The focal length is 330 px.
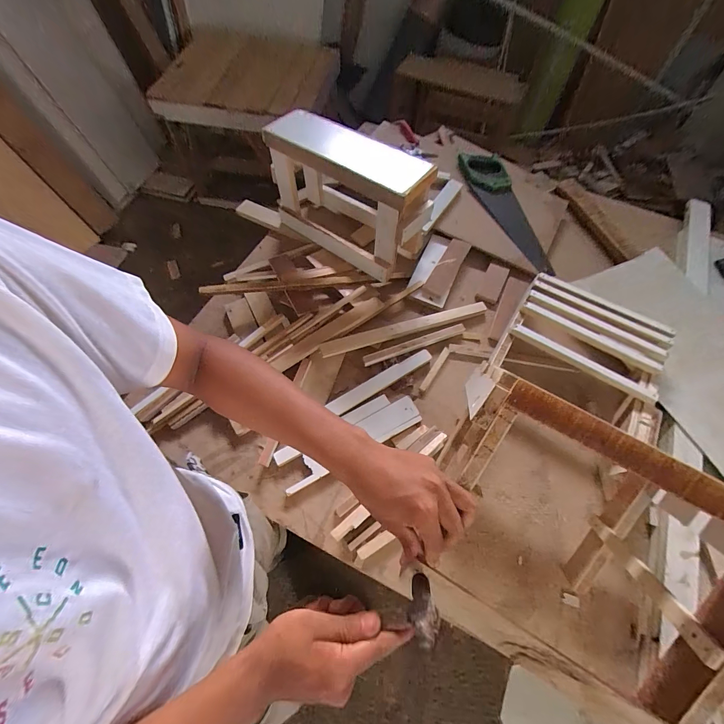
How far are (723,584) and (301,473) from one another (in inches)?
22.61

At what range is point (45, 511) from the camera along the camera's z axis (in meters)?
0.22

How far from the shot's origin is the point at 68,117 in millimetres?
1787

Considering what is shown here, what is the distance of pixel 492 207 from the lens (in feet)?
2.99

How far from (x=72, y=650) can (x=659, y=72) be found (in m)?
2.81

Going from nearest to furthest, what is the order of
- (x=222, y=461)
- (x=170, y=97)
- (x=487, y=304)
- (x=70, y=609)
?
(x=70, y=609) → (x=222, y=461) → (x=487, y=304) → (x=170, y=97)

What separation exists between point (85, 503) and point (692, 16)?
2.69 m

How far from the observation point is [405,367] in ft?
2.38

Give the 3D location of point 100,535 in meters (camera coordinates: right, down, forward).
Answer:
(-0.207, 0.138, 0.264)

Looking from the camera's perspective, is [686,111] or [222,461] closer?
[222,461]

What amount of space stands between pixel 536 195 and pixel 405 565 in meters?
1.01

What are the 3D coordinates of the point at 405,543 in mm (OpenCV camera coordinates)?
(46, 195, 357)

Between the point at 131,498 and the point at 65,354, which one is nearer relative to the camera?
the point at 65,354

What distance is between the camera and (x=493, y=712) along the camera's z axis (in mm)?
1035

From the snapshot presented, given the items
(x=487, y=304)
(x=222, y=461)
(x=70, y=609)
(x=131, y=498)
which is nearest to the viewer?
(x=70, y=609)

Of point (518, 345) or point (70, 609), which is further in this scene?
point (518, 345)

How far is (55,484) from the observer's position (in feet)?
0.73

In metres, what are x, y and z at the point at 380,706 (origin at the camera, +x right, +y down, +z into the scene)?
(0.059, 1.093, 1.053)

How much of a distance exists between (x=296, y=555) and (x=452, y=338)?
3.166ft

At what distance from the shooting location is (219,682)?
0.984 feet

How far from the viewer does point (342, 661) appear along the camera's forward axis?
298 mm

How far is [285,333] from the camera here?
29.40 inches

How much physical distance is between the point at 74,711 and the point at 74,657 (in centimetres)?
5.5
